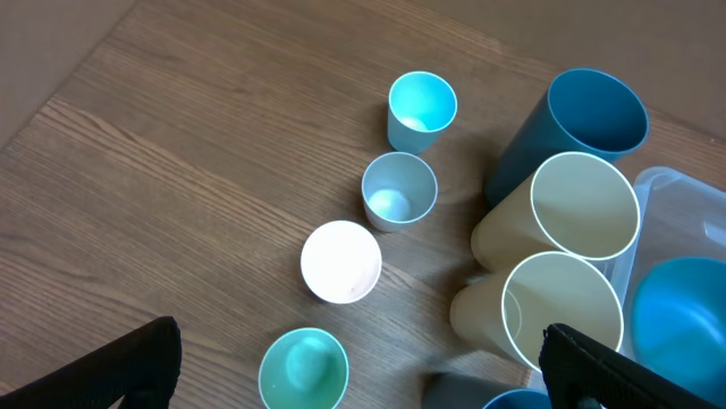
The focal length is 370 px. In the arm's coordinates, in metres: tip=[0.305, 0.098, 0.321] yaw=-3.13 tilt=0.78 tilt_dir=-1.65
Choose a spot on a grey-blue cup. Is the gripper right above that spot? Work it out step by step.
Grey-blue cup: at (399, 186)
Spot straight below the gripper: (335, 330)
Error right in the image ≈ 0.070 m
Error up in the image ≈ 0.162 m
Image right, in the arm's axes = (cos(yaw), sin(yaw)) = (cos(-3.13), sin(-3.13)) = (-1.000, -0.012)
Image up, in the arm's axes = (-sin(yaw), cos(yaw)) = (0.012, -1.000)
Move = error right × image right + error up × image up = 0.070 × (-1.000, -0.012) + 0.162 × (0.012, -1.000) = (-0.068, -0.163) m
Goal = tip + move = (0.305, 0.098) + (-0.068, -0.163) = (0.237, -0.065) m
Distance to move = √((-0.068)² + (-0.163)²) = 0.177 m
Lined up (within 0.02 m)? 0.177 ≥ 0.02, so no
